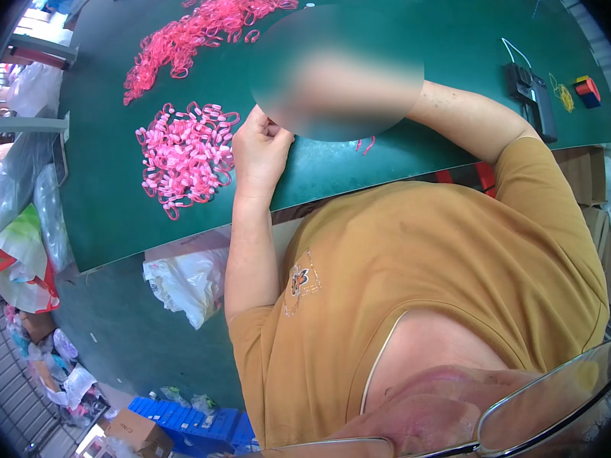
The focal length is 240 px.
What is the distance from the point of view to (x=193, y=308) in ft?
2.343

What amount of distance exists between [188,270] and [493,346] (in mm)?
896

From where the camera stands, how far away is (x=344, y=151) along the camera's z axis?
0.337m

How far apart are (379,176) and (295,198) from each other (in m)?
0.133

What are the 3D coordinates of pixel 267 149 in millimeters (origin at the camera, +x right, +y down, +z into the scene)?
(-46, -99, 276)

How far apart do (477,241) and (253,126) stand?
0.893 ft

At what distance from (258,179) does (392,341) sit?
23.3cm

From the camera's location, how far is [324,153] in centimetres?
34.0

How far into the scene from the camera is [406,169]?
13.08 inches

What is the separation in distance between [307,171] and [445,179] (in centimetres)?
84.0

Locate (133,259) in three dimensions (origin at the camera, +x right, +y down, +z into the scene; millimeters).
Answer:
(-1202, 207, 1309)

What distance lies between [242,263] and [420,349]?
0.258 meters

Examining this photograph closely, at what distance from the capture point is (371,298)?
202mm

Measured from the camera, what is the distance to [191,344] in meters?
1.435

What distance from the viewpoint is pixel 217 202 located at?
1.217 ft

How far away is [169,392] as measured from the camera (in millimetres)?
1730

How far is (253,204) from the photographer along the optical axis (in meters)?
0.298

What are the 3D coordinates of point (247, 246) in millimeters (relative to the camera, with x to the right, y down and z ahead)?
(-80, 24, 320)
